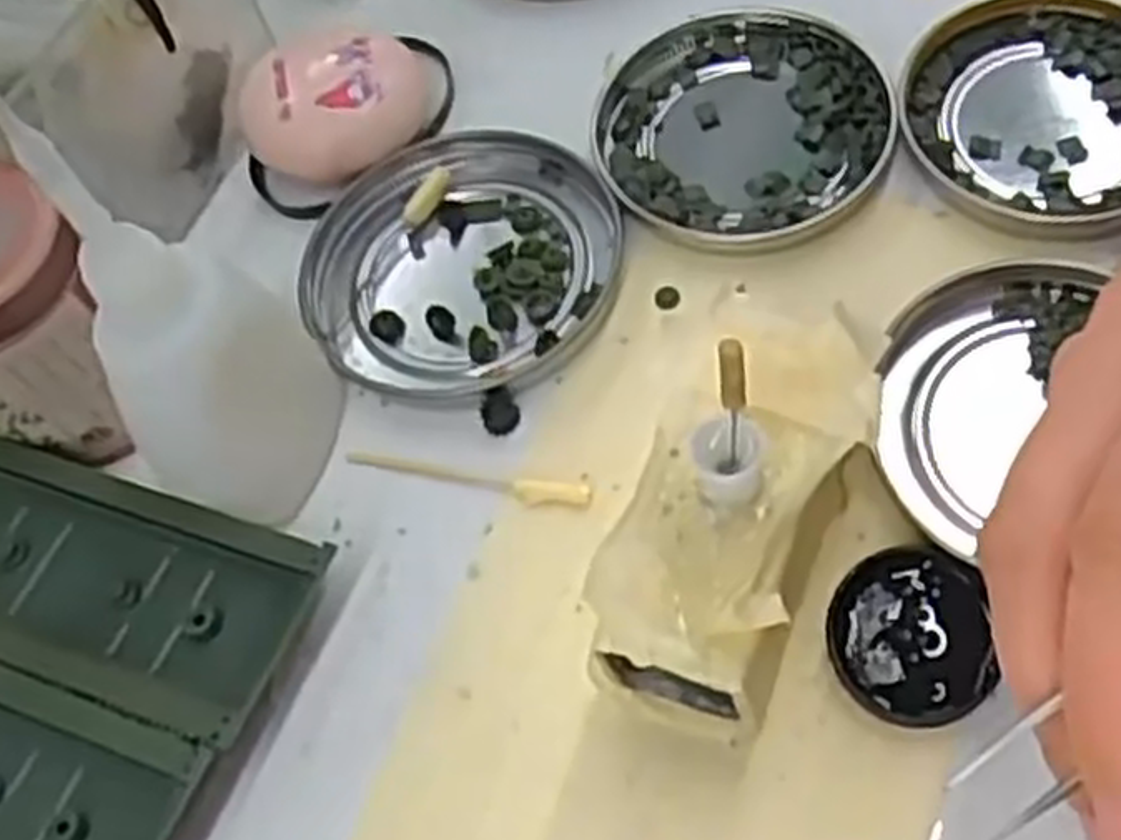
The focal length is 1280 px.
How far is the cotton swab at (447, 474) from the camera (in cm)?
29.3
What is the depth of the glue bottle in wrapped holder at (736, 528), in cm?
26.3
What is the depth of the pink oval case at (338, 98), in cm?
34.8
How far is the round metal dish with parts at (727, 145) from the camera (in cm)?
34.4
